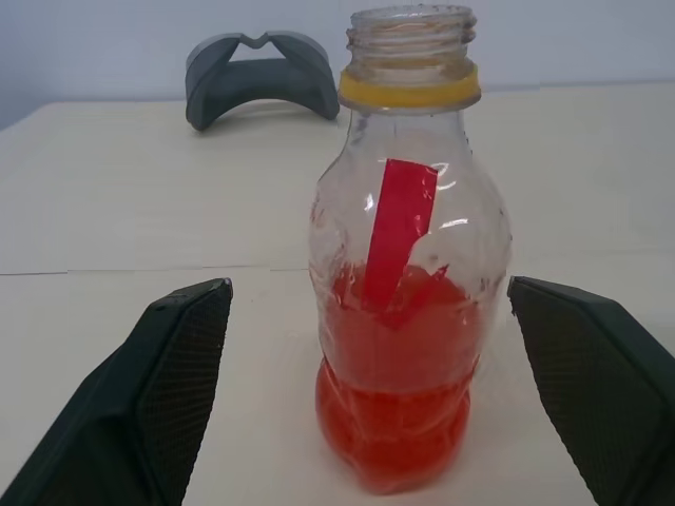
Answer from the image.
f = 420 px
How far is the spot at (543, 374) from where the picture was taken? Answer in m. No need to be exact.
about 0.09 meters
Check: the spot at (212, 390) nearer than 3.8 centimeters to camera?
no
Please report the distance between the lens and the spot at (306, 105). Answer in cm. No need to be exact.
about 51 centimeters
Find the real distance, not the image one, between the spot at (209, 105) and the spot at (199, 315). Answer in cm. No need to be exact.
about 43 centimeters
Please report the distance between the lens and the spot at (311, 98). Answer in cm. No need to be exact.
about 49 centimeters
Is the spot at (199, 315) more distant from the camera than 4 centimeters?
yes
